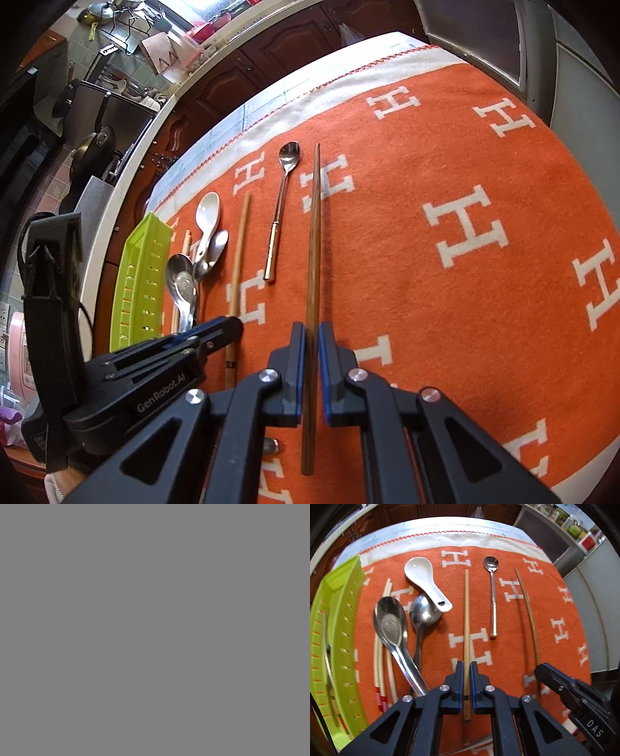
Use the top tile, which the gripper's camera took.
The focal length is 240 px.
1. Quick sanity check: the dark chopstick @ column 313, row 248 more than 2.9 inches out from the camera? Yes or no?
yes
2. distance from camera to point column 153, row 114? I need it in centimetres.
69.9 centimetres
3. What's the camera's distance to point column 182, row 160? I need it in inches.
17.2 inches
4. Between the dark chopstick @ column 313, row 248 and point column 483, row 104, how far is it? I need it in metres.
0.202 metres
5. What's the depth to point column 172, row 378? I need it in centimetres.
9.1 centimetres
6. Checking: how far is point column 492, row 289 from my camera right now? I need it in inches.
4.0 inches
